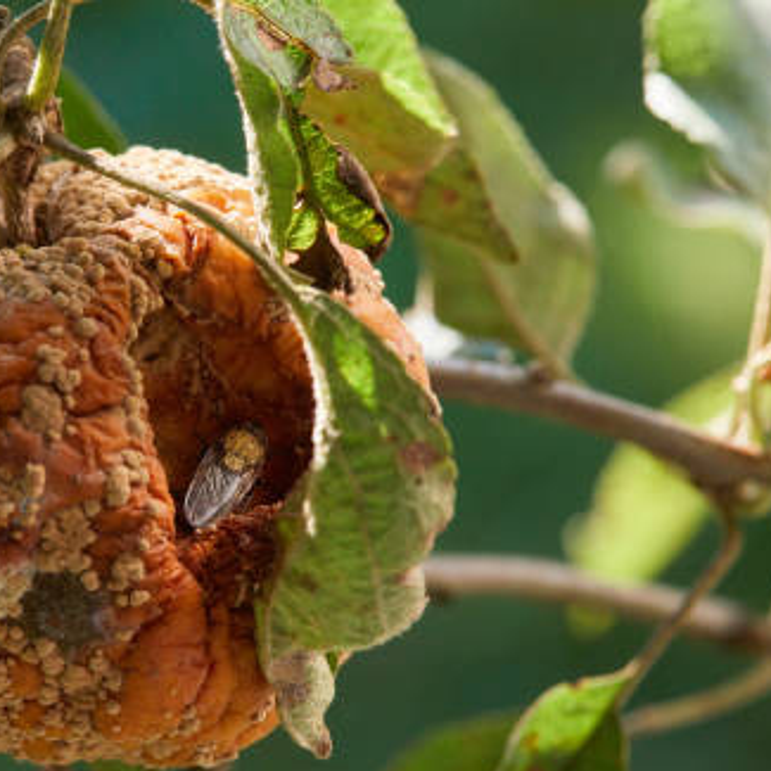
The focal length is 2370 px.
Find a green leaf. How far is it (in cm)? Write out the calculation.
Position in the image: (352, 518)
Edges: (314, 750), (380, 342)
Apparent span = sqrt((380 - 314)**2 + (750 - 342)**2) = 413 px
True span ~ 3.6 cm
Depth = focal length * true span / apparent span = 2370 * 3.6 / 413 = 20.7 cm
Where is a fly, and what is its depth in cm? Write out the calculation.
Position in the image: (226, 475)
Edges: (190, 525), (257, 425)
Apparent span = sqrt((257 - 190)**2 + (525 - 425)**2) = 120 px
True span ~ 1.1 cm
Depth = focal length * true span / apparent span = 2370 * 1.1 / 120 = 21.7 cm
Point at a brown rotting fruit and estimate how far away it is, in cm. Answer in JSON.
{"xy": [48, 456], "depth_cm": 21.1}
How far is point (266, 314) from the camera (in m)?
0.224
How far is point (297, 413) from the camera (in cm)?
22.8
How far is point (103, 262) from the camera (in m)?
0.221
